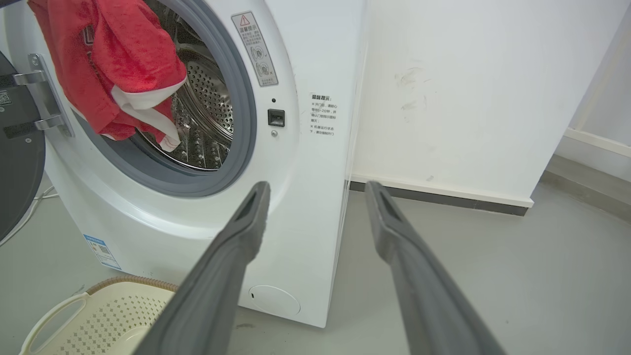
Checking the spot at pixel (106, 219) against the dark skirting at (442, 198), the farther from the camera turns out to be the dark skirting at (442, 198).
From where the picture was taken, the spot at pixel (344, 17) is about 23.1 cm away.
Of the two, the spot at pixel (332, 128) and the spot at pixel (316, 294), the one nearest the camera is the spot at pixel (332, 128).
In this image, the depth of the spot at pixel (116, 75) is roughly 23.0 cm.
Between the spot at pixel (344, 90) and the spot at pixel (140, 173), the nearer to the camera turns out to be the spot at pixel (344, 90).
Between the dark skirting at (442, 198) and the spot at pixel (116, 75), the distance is 100.9 cm.
